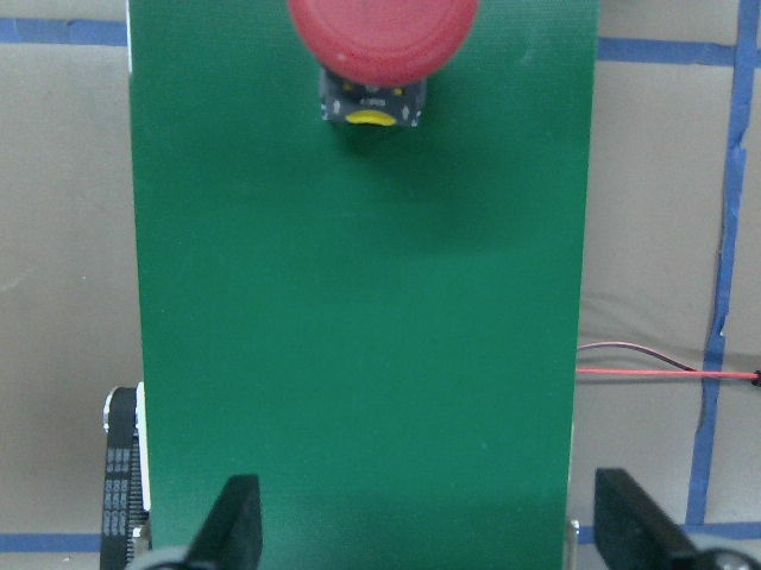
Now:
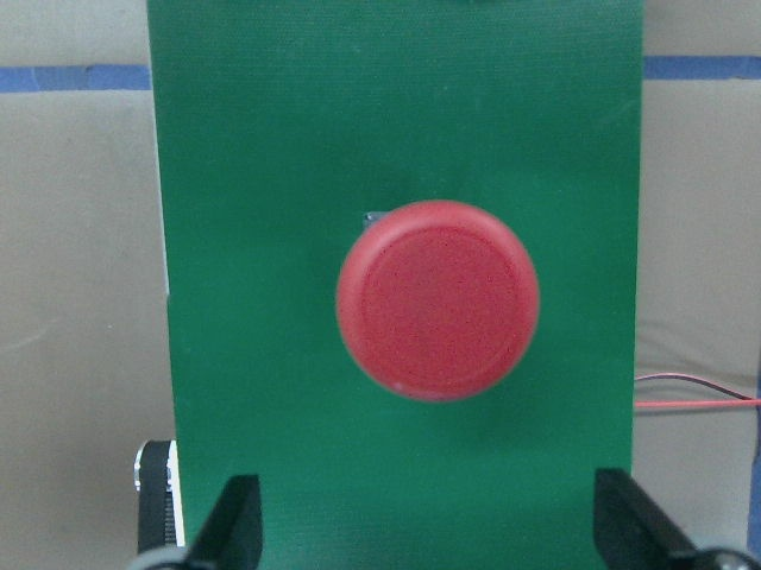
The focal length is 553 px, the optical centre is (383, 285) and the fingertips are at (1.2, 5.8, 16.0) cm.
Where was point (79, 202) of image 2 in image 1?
[57, 154]
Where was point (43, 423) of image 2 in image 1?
[17, 369]
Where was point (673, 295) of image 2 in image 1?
[625, 269]
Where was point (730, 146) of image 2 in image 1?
[687, 127]
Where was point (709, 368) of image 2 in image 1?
[658, 340]
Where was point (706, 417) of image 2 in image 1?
[654, 387]
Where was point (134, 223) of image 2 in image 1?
[110, 177]
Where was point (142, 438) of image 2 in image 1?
[111, 386]
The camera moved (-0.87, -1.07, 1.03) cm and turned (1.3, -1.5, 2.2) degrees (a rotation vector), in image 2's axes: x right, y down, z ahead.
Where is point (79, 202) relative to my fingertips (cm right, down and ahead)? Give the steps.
In image 1: (57, 154)
Lens distortion: small
With the camera's turn undone = (57, 154) rotated by (-1.3, 1.5, -2.2) degrees = (73, 181)
Parallax in y = 181 − 202 = -21 px
Pixels from centre = 181 − 285 = -104 px
Depth = (focal length × move down − pixels from centre × move ahead) / parallax = (553 × (-1.07) − (-104) × 1.03) / (-21) = (-591.71 − (-107.12)) / (-21) = -484.59 / (-21) = 23.1 cm
Right of the camera = (x − centre x) × depth / focal length = (79 − 383) × 23.1 / 553 = -12.7 cm
Down from the camera = (y − centre y) × depth / focal length = (202 − 285) × 23.1 / 553 = -3.5 cm
From the fingertips = (right, down, depth) − fingertips = (-12.7, -3.5, 23.1) − (1.2, 5.8, 16.0) = (-13.9, -9.3, 7.1) cm
Between the fingers? no
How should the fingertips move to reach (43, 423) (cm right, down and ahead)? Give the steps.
In image 1: (17, 369)
Lens distortion: small
With the camera's turn undone = (17, 369) rotated by (-1.3, 1.5, -2.2) degrees = (40, 394)
Parallax in y = 394 − 423 = -29 px
Pixels from centre = 394 − 285 = 109 px
Depth = (focal length × move down − pixels from centre × move ahead) / parallax = (553 × (-1.07) − 109 × 1.03) / (-29) = (-591.71 − 112.27) / (-29) = -703.98 / (-29) = 24.3 cm
Right of the camera = (x − centre x) × depth / focal length = (43 − 383) × 24.3 / 553 = -14.9 cm
Down from the camera = (y − centre y) × depth / focal length = (423 − 285) × 24.3 / 553 = 6.1 cm
From the fingertips = (right, down, depth) − fingertips = (-14.9, 6.1, 24.3) − (1.2, 5.8, 16.0) = (-16.1, 0.3, 8.3) cm
Between the fingers? no
